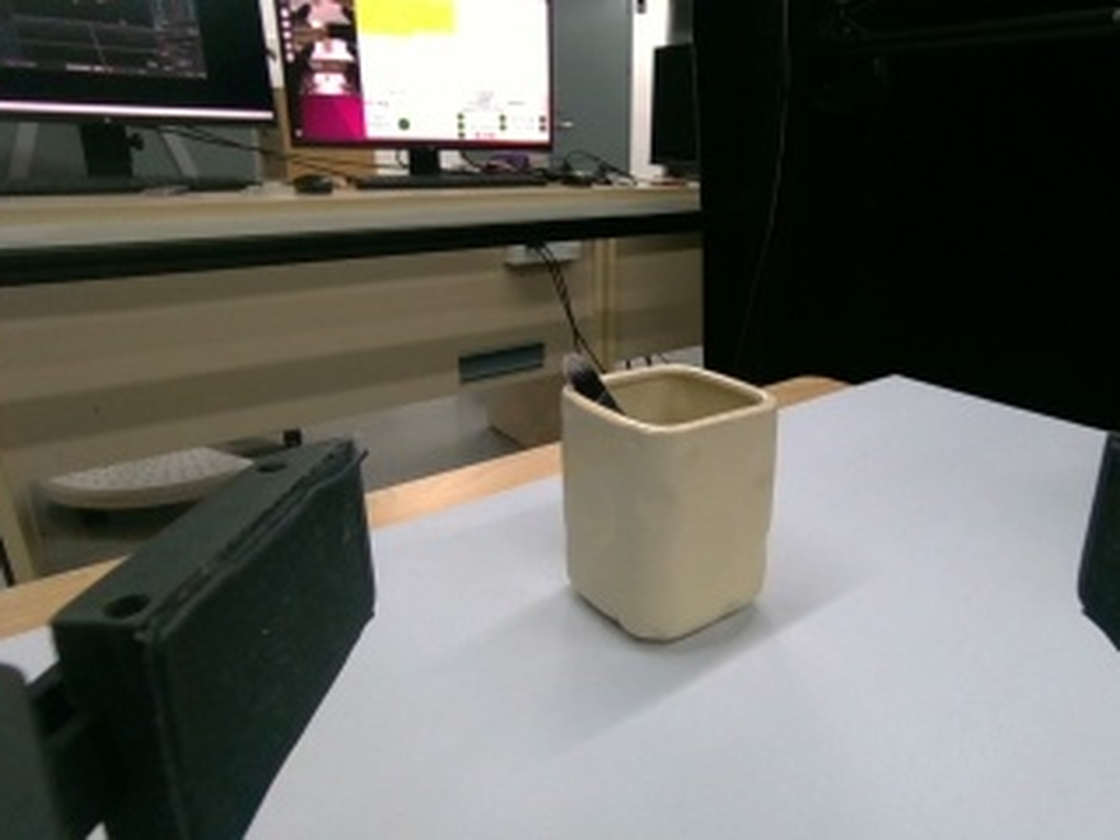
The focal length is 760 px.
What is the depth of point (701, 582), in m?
0.339
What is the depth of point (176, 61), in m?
1.484
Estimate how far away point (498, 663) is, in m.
0.334
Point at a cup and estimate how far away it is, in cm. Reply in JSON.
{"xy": [670, 502], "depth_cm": 31.4}
